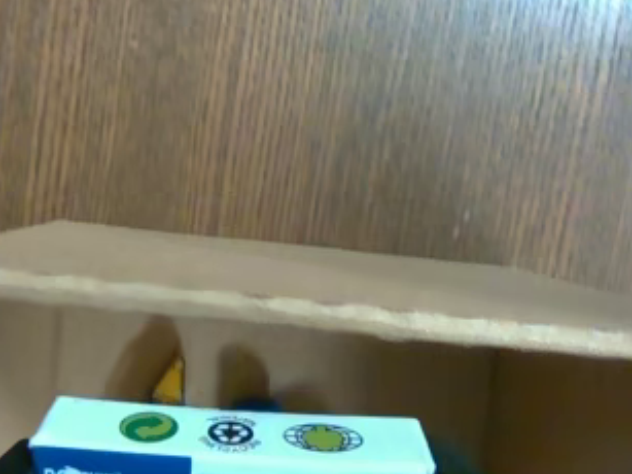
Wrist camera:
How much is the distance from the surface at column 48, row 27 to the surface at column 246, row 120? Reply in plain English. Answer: The vector from the surface at column 48, row 27 to the surface at column 246, row 120 has a length of 62 mm.
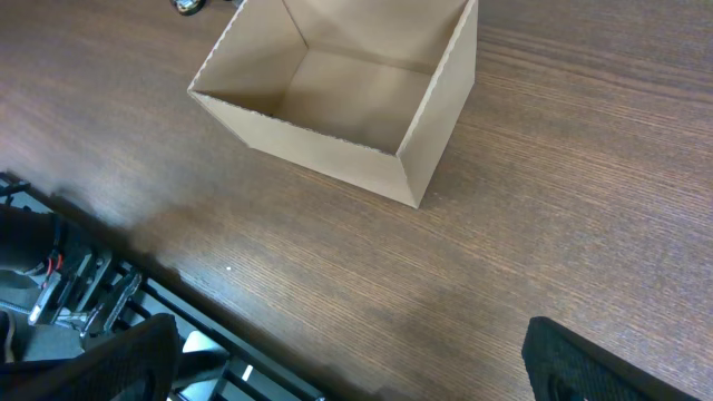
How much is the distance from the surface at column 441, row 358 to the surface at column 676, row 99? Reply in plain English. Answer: The vector from the surface at column 441, row 358 to the surface at column 676, row 99 has a length of 272 mm.
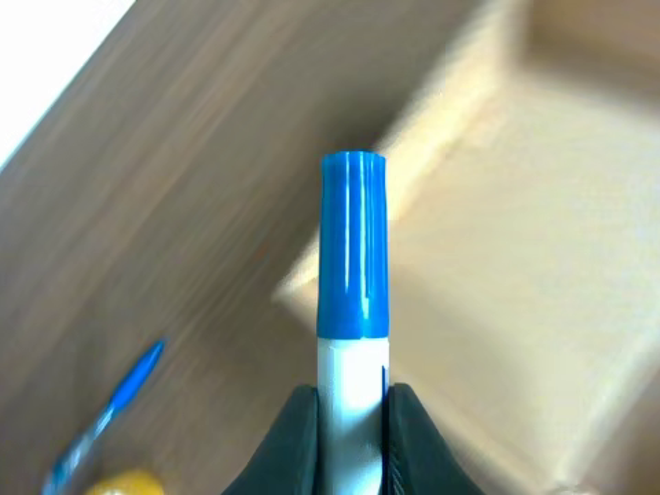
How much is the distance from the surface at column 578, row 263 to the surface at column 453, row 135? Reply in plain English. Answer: The vector from the surface at column 578, row 263 to the surface at column 453, row 135 has a length of 92 mm.
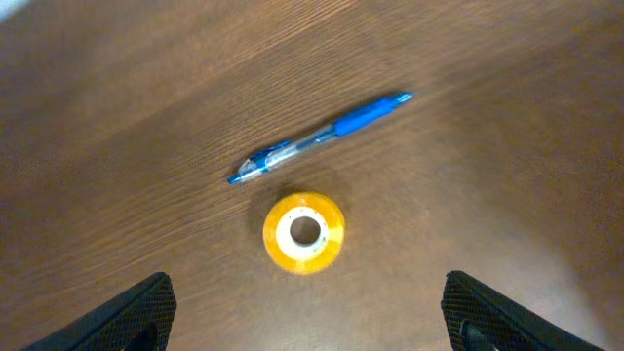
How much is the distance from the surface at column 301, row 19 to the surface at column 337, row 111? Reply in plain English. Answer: The vector from the surface at column 301, row 19 to the surface at column 337, row 111 has a length of 73 mm.
